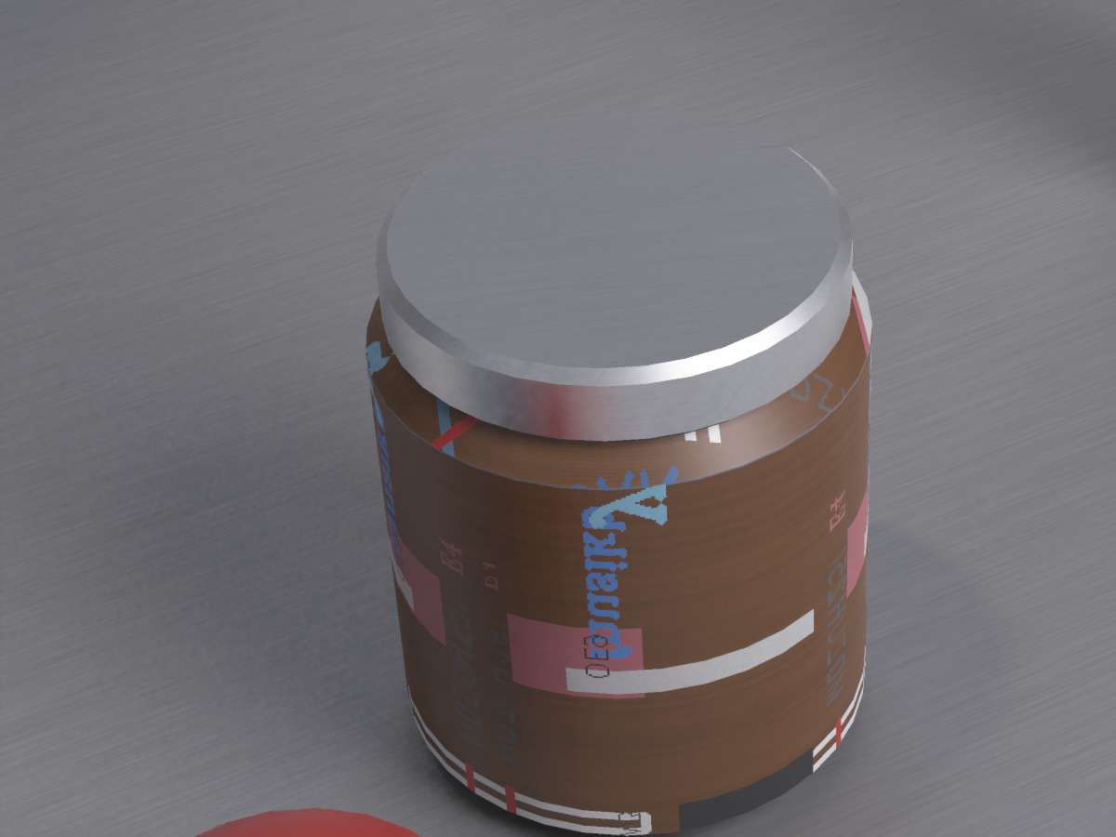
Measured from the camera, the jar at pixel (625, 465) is 17.3 inches away.
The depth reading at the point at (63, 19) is 29.0 inches.
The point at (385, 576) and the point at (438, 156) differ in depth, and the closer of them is the point at (385, 576).
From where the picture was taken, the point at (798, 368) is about 17.5 inches away.
